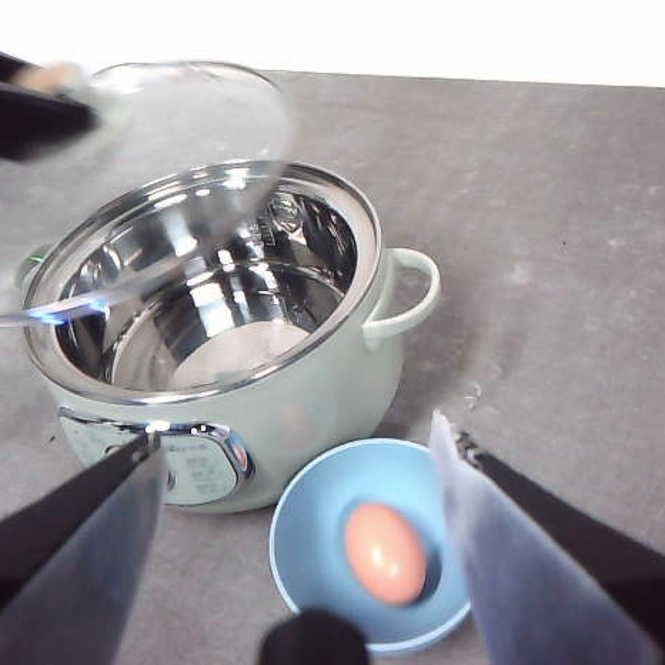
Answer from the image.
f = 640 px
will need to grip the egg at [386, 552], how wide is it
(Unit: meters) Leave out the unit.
0.042

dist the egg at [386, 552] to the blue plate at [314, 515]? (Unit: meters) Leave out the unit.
0.050

